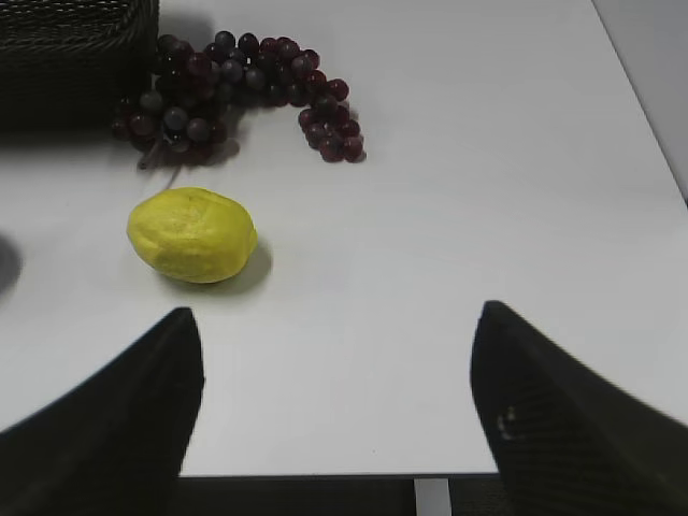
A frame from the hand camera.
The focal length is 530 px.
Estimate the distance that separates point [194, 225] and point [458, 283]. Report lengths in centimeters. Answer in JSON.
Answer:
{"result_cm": 17.6}
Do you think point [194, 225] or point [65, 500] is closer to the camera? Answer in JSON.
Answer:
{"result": "point [65, 500]"}
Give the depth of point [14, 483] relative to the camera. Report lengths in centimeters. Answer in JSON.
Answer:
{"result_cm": 6.1}
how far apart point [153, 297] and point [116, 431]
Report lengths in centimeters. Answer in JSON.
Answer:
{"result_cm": 28.5}
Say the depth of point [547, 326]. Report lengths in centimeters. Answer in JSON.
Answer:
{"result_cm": 33.8}
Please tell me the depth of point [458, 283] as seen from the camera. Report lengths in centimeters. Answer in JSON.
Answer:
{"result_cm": 35.7}
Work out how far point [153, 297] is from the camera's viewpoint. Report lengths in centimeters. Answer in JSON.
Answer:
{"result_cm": 34.8}
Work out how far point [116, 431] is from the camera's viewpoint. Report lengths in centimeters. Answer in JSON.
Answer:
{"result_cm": 7.8}
